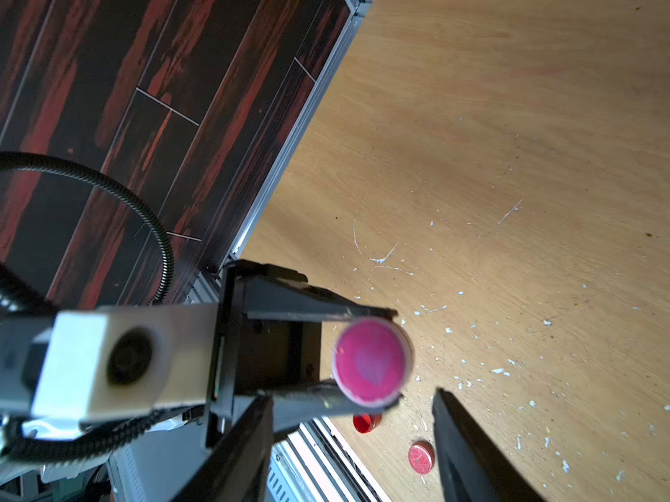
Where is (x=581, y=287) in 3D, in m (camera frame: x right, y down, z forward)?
(0.287, 0.040, 0.316)

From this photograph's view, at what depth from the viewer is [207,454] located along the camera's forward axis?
0.615 meters

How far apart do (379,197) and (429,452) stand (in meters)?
0.361

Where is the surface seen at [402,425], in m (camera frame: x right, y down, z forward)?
(0.098, 0.235, 0.405)

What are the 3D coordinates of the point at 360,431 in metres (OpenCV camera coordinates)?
(0.040, 0.258, 0.432)

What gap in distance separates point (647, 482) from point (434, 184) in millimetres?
385

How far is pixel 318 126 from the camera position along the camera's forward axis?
0.600 meters

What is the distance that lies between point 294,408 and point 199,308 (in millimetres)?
71

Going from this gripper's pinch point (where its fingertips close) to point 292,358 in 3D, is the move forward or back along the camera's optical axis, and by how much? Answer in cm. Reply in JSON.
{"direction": "forward", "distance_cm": 8.7}

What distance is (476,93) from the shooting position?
422 millimetres

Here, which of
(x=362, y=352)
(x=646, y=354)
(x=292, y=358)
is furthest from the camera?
(x=646, y=354)

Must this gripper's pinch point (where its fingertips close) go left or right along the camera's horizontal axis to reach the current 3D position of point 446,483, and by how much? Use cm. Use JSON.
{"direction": "right", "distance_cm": 2.9}

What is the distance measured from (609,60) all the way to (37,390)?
56.3cm

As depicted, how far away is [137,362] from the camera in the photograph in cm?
10.2

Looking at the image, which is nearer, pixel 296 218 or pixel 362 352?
pixel 362 352

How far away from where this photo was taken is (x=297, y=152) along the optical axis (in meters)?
0.621

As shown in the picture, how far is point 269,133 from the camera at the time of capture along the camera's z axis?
0.700 meters

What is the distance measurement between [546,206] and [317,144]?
1.381ft

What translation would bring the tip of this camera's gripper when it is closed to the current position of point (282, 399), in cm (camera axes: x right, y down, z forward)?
(-2.9, 1.7, 4.2)

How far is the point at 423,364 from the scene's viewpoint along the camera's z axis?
0.401m

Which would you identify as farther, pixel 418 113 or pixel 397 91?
pixel 397 91

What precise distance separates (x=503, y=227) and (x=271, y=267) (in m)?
0.333

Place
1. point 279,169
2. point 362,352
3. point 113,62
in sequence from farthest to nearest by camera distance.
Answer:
1. point 279,169
2. point 113,62
3. point 362,352

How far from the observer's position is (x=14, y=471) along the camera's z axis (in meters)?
0.136

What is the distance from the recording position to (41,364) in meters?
0.093

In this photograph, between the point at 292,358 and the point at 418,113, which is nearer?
the point at 292,358

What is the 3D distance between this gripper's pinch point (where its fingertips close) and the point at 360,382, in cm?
1.7
